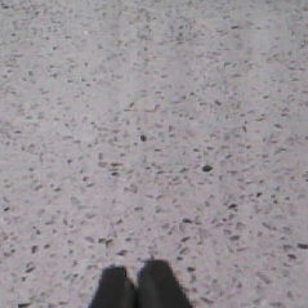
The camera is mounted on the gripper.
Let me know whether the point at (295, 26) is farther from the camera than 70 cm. no
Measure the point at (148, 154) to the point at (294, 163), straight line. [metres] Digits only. 0.049
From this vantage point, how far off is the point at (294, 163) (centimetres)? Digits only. 21.0
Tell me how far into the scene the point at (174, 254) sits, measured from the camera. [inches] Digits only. 7.2
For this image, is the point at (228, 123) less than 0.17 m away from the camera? no
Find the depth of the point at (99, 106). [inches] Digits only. 9.5
